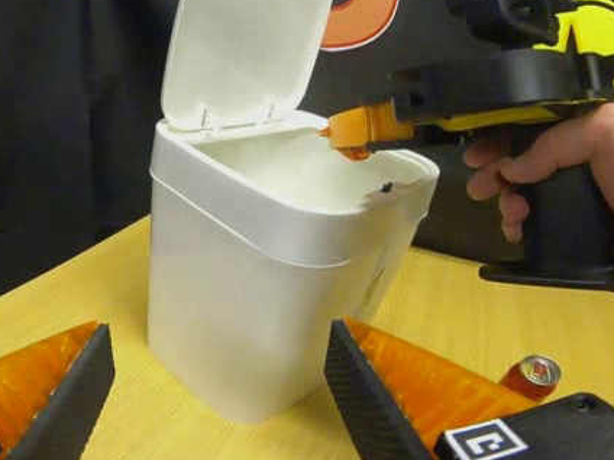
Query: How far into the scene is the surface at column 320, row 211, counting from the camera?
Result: 10.5 inches
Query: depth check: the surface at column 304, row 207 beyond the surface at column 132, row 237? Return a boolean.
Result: false
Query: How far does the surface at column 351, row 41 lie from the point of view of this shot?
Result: 24.8 inches
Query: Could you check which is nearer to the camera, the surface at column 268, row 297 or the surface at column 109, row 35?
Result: the surface at column 268, row 297
